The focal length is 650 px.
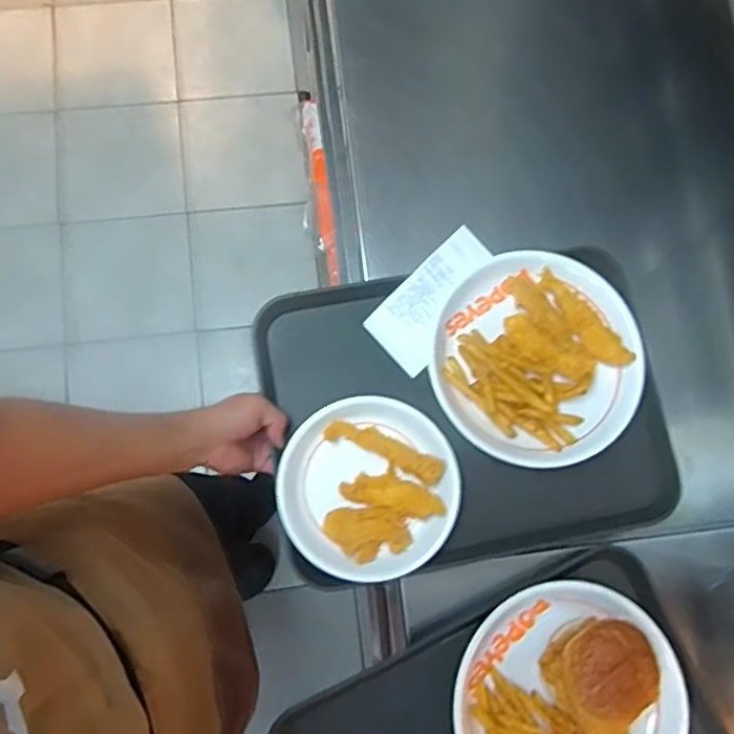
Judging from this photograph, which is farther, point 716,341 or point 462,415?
point 716,341

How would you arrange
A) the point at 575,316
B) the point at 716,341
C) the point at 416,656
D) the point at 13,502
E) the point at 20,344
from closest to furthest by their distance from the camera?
the point at 13,502 < the point at 416,656 < the point at 575,316 < the point at 716,341 < the point at 20,344

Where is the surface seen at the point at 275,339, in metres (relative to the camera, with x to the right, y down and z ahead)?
(-0.097, -0.029, 0.688)

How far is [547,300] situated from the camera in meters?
0.70

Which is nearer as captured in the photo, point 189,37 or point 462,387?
point 462,387

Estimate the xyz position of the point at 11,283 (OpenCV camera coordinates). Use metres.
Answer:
(-0.830, -0.194, 1.507)

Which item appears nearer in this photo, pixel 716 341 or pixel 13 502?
pixel 13 502

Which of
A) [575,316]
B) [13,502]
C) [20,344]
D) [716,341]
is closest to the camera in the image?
[13,502]

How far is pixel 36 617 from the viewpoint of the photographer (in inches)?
14.82

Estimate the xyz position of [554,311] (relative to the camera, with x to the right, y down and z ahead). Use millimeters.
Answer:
(194, -57, 677)

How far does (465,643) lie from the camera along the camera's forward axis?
24.07 inches

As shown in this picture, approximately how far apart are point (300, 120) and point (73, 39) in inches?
26.15

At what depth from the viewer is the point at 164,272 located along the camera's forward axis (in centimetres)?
152.8

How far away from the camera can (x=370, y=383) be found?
0.70 m

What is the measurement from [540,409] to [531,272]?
5.90 inches

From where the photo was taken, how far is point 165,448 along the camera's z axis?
0.57 meters

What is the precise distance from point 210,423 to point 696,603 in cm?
53.6

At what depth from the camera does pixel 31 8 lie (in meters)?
1.57

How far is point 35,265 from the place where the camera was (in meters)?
1.51

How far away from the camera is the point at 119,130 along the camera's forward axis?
1533mm

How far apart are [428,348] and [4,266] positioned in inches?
49.08

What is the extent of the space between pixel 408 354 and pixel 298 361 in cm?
11.8

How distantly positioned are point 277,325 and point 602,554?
409mm
